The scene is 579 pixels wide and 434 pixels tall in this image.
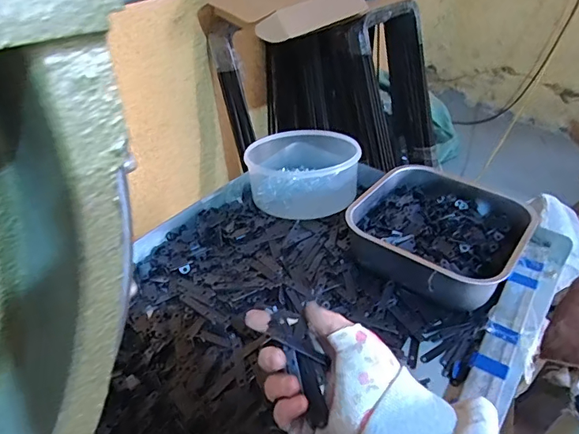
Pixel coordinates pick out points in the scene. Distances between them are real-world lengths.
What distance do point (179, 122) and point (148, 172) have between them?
19.0 centimetres

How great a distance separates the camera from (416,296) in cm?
50.3

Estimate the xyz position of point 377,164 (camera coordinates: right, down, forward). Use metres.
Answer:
(0.301, -0.180, 1.623)

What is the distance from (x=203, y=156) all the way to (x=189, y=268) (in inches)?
45.93

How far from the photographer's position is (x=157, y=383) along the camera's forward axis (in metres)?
0.42

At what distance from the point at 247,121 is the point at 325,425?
48.49 inches

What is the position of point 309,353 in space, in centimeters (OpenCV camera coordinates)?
(1.5, 10.5, 36.4)

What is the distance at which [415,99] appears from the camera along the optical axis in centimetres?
173.4

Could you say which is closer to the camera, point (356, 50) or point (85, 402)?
point (85, 402)

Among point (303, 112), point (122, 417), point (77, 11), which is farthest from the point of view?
point (303, 112)

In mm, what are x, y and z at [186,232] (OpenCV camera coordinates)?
(-123, 18, 568)

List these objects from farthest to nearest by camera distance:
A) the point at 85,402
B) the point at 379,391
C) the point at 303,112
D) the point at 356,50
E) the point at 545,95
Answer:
the point at 545,95
the point at 303,112
the point at 356,50
the point at 379,391
the point at 85,402

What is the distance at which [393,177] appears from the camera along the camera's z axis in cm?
60.1

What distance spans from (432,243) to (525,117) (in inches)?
93.53

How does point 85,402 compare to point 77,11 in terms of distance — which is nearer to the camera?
point 77,11

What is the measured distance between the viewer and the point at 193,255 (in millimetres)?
549

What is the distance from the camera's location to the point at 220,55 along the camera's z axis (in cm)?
142.6

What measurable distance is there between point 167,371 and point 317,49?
1302mm

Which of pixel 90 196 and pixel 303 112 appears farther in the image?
pixel 303 112

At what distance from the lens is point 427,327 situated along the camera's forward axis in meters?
0.48

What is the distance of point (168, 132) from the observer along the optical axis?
4.675 ft

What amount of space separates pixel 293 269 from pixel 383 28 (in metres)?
1.47

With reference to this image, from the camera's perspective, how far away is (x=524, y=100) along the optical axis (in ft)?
8.16
